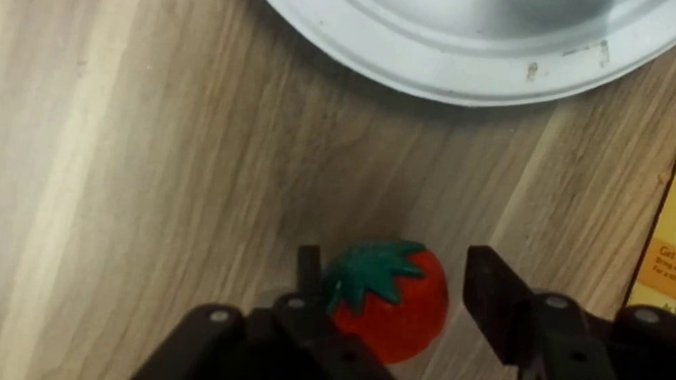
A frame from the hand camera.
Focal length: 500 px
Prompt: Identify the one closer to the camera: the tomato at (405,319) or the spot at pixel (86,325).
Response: The tomato at (405,319)

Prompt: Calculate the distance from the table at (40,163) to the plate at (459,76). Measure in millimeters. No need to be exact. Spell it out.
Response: One hundred forty-one millimetres

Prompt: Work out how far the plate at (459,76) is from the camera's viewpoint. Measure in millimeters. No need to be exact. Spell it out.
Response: One hundred sixty-six millimetres

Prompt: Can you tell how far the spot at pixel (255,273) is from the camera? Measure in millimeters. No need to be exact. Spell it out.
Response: One hundred eighty-five millimetres

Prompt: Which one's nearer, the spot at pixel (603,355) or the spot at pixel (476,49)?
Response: The spot at pixel (603,355)

